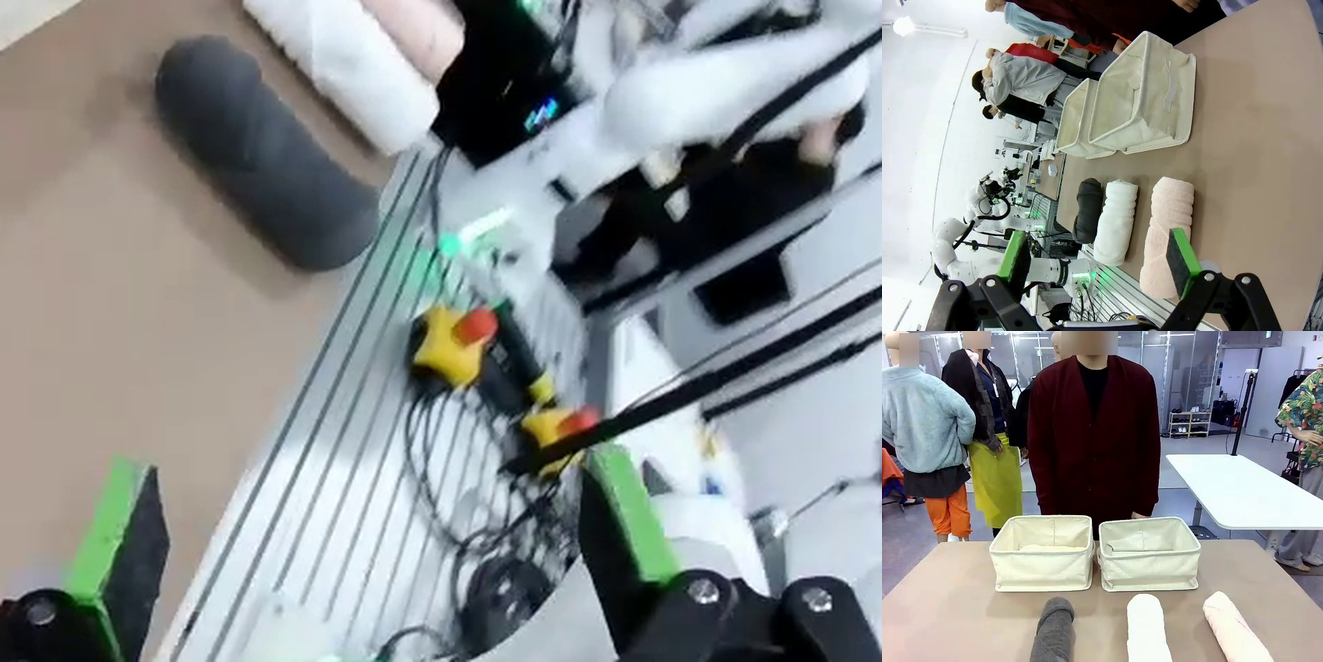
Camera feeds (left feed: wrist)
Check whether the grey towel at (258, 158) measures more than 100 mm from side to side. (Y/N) N
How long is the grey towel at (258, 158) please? 212 mm
